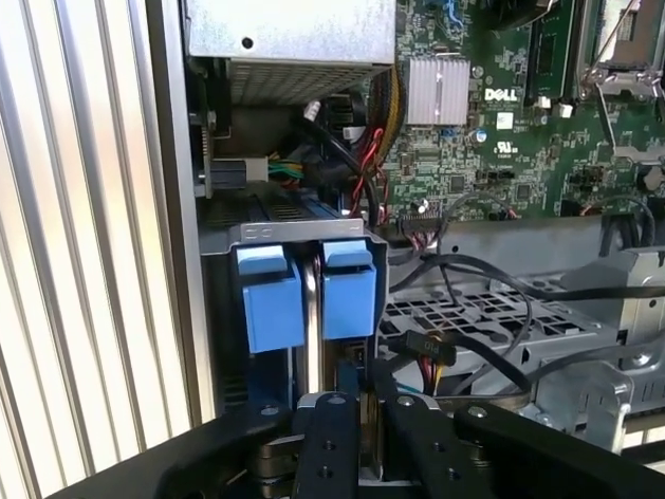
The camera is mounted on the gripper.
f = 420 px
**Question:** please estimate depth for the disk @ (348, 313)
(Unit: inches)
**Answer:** Approximately 6 inches.

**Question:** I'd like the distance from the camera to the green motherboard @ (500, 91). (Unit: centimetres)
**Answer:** About 30 centimetres.

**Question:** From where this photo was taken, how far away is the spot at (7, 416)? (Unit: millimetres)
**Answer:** Around 293 millimetres.

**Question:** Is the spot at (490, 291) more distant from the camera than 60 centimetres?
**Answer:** no

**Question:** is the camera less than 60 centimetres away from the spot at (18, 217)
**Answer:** yes

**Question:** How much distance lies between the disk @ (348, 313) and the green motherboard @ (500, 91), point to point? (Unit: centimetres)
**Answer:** 23 centimetres or so.

